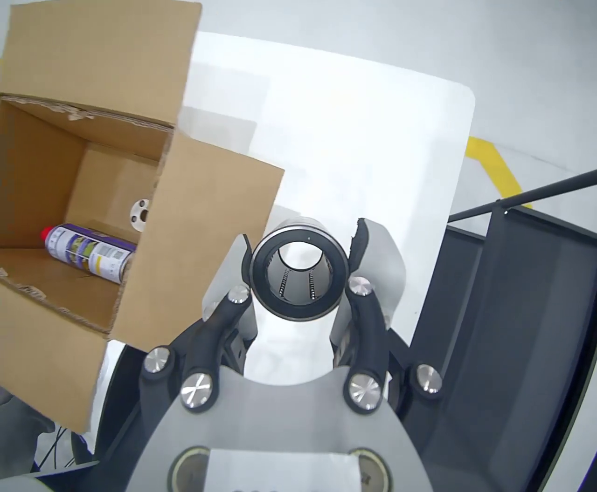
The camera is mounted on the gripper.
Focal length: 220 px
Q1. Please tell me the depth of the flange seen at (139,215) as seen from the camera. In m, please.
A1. 0.361 metres

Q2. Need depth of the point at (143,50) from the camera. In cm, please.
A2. 20.9 centimetres

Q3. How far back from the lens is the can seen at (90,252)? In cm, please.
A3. 32.3 centimetres

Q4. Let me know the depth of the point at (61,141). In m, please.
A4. 0.359 metres

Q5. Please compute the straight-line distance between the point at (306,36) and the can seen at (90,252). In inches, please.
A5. 54.2 inches

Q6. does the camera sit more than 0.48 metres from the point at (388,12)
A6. yep

